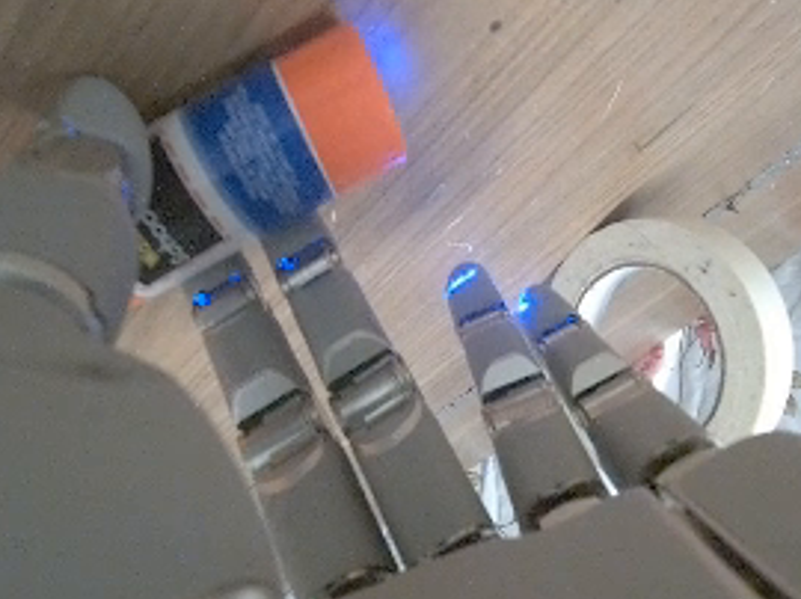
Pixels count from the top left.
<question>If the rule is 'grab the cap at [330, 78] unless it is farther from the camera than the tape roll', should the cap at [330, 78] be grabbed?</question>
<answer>Yes</answer>
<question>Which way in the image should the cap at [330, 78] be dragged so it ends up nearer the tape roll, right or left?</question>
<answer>Right</answer>
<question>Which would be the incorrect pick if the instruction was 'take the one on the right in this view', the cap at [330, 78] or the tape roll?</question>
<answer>The cap</answer>
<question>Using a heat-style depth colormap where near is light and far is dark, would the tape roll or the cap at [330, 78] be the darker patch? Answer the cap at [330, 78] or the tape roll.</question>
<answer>The tape roll</answer>
